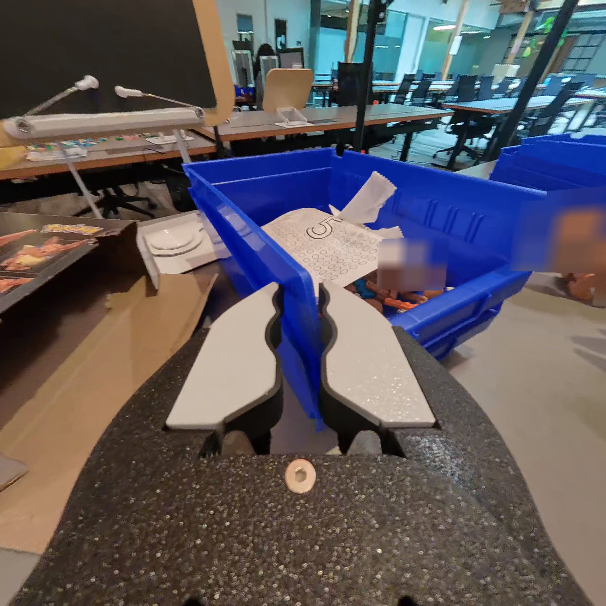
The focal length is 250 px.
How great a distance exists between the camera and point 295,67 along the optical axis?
2.094 metres

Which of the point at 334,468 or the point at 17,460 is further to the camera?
the point at 17,460

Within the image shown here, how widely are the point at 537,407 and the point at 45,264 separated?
449mm

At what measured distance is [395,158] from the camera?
3819 mm

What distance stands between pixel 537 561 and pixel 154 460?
74 mm

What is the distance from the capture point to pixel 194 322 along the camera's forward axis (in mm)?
263

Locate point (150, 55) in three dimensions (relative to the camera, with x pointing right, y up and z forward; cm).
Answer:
(-18.9, 30.6, 31.5)

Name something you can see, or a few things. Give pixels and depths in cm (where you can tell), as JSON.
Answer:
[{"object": "box", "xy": [49, 242], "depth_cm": 25.0}, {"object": "small bricks", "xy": [403, 298]}, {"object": "paper bag", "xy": [331, 249], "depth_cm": 23.4}, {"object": "blue bin", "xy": [459, 223], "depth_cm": 24.1}]

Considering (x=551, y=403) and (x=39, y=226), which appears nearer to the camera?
(x=551, y=403)

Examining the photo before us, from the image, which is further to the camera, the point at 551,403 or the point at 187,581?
the point at 551,403

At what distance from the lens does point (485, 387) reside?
23.6 centimetres

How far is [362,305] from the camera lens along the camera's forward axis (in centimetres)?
10.6

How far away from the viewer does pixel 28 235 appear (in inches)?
10.25

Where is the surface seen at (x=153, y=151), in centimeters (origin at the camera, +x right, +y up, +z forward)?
(-75.5, 76.6, 128.5)

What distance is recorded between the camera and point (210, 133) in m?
1.457

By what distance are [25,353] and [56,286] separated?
10.3cm

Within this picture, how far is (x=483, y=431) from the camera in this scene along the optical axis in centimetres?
6.1

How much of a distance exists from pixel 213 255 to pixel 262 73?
11.257 ft
